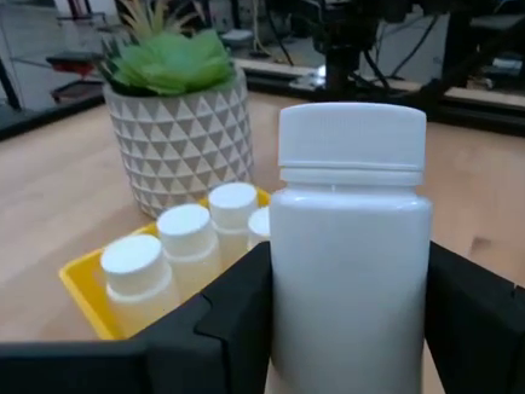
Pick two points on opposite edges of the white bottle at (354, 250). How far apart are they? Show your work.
Physical size ≈ 3.5 cm
Opposite edges: (271, 250), (427, 250)
Size in the image = 427 − 271 = 156 px
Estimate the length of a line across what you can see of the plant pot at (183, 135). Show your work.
Physical size ≈ 11.9 cm
Opposite edges: (121, 152), (249, 135)
Size in the image = √((249 − 121)² + (152 − 135)²) = 129 px
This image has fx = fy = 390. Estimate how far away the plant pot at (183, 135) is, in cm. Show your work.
Depth = focal length × physical size ÷ size in the image = 390 × 11.9 ÷ 129 = 36.0 cm
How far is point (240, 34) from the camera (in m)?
4.234
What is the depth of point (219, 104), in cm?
34.3
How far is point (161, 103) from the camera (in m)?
0.320
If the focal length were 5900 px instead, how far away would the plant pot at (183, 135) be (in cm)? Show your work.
Depth = focal length × physical size ÷ size in the image = 5900 × 11.9 ÷ 129 = 544.3 cm
